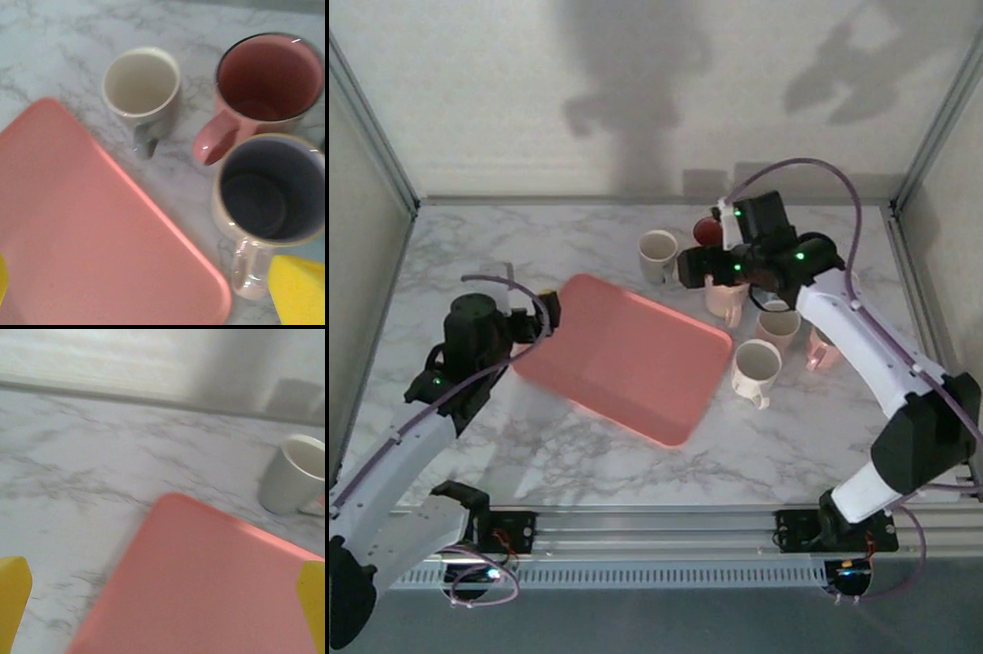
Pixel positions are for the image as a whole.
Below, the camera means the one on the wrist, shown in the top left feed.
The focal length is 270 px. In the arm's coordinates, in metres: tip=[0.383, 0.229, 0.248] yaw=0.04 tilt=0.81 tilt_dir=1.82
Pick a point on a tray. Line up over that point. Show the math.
Tray: at (75, 223)
Going straight down, the gripper lands at: (180, 265)
Offset right in the picture ≈ -0.133 m
Offset up in the picture ≈ 0.050 m
Picture right, in the arm's axes = (cos(yaw), sin(yaw)) = (cos(0.04), sin(0.04)) = (0.999, 0.040)
Picture up, in the arm's axes = (-sin(yaw), cos(yaw)) = (-0.040, 0.999)
Move = offset right * picture right + offset up * picture up = -0.133 * (0.999, 0.040) + 0.050 * (-0.040, 0.999) = (-0.135, 0.045) m
Goal = tip + move = (0.383, 0.229) + (-0.135, 0.045) = (0.248, 0.274) m
Distance to move = sqrt((-0.135)^2 + 0.045^2) = 0.142 m
Lined up already (within 0.02 m)? 0.142 >= 0.02, so no
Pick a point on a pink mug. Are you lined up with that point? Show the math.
Pink mug: at (268, 78)
Going straight down, the gripper lands at: (180, 265)
Offset right in the picture ≈ 0.100 m
Offset up in the picture ≈ 0.173 m
Picture right, in the arm's axes = (cos(yaw), sin(yaw)) = (cos(0.04), sin(0.04)) = (0.999, 0.040)
Picture up, in the arm's axes = (-sin(yaw), cos(yaw)) = (-0.040, 0.999)
Move = offset right * picture right + offset up * picture up = 0.100 * (0.999, 0.040) + 0.173 * (-0.040, 0.999) = (0.093, 0.177) m
Goal = tip + move = (0.383, 0.229) + (0.093, 0.177) = (0.476, 0.406) m
Distance to move = sqrt(0.093^2 + 0.177^2) = 0.200 m
Lined up (within 0.02 m)? 0.200 >= 0.02, so no
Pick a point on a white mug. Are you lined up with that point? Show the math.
White mug: at (142, 84)
Going straight down, the gripper lands at: (180, 265)
Offset right in the picture ≈ -0.029 m
Offset up in the picture ≈ 0.197 m
Picture right, in the arm's axes = (cos(yaw), sin(yaw)) = (cos(0.04), sin(0.04)) = (0.999, 0.040)
Picture up, in the arm's axes = (-sin(yaw), cos(yaw)) = (-0.040, 0.999)
Move = offset right * picture right + offset up * picture up = -0.029 * (0.999, 0.040) + 0.197 * (-0.040, 0.999) = (-0.037, 0.196) m
Goal = tip + move = (0.383, 0.229) + (-0.037, 0.196) = (0.346, 0.425) m
Distance to move = sqrt((-0.037)^2 + 0.196^2) = 0.199 m
Lined up (within 0.02 m)? 0.199 >= 0.02, so no
